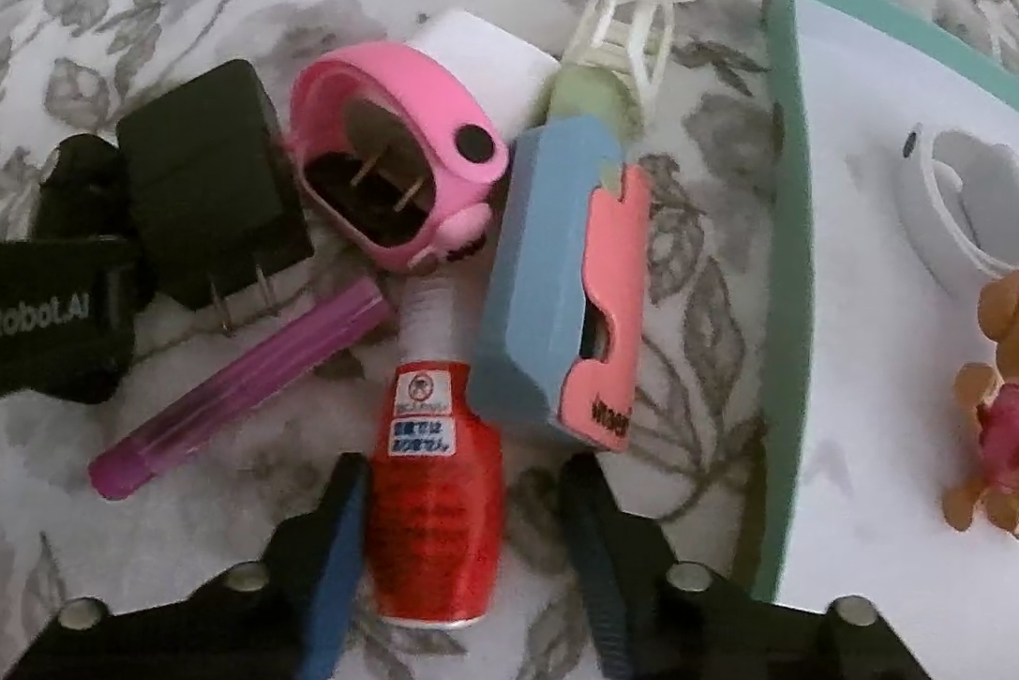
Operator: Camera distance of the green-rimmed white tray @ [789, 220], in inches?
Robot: It's about 5.1 in away.
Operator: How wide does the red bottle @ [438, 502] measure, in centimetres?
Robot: It measures about 2.5 cm.
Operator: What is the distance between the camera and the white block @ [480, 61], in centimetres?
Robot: I'd estimate 13.3 cm.
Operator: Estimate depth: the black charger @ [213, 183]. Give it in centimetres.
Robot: It's about 12.4 cm away.
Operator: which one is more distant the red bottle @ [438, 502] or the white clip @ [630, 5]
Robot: The more distant is the white clip.
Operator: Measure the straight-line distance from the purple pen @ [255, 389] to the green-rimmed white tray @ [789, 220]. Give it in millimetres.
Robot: roughly 138 mm
